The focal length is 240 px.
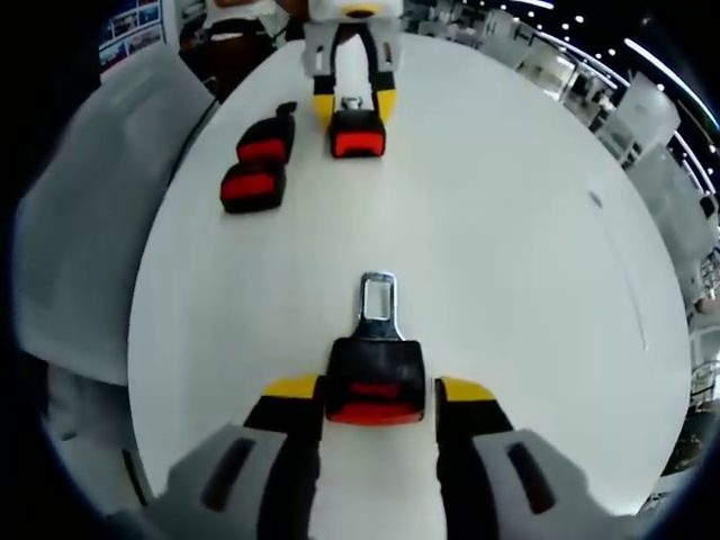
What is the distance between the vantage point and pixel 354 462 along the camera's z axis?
10.8 centimetres

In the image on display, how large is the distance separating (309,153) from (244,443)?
0.237 m

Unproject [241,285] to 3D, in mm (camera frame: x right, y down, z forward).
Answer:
(-88, 7, 150)

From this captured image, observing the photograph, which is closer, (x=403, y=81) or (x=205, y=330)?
(x=205, y=330)

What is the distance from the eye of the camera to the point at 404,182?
0.201 meters

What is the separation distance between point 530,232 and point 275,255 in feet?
0.758

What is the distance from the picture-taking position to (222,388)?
11.9 cm

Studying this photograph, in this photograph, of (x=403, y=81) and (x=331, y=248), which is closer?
(x=331, y=248)

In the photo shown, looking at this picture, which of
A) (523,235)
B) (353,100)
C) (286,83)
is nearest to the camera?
(523,235)

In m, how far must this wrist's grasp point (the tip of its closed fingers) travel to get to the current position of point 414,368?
0.028

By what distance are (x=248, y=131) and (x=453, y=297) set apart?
9.30 inches

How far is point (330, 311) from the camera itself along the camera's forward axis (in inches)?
5.81

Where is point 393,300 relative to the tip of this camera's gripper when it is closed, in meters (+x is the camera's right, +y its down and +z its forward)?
(0.012, -0.046, 0.024)

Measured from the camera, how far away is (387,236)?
0.174m

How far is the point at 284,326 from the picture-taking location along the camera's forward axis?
0.141 metres

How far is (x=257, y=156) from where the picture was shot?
17.4cm

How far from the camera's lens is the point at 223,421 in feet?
0.358

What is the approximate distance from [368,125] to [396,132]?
0.225ft

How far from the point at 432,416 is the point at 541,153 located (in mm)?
413

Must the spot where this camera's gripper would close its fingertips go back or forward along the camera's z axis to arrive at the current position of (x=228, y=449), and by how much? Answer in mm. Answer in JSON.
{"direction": "back", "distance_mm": 80}

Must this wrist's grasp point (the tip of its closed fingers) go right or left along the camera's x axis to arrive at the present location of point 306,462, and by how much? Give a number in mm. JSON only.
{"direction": "left", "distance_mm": 23}

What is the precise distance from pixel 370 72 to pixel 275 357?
0.869 ft

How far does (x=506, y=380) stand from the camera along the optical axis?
13.4 cm

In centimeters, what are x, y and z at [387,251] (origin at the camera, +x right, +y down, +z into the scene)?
(1.4, -1.7, 16.9)

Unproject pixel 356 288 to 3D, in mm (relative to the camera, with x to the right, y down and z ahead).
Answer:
(-8, 9, 156)

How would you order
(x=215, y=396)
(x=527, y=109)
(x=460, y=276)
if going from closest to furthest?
(x=215, y=396), (x=460, y=276), (x=527, y=109)

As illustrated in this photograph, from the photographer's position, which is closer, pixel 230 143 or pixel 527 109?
pixel 230 143
